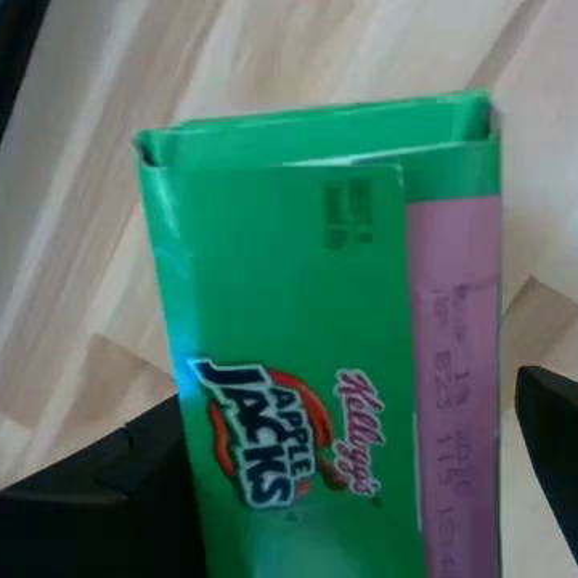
### Tell me the gap between the fingertips and the green cereal box seen at <318, 321>. (Unit: m)
0.055 metres

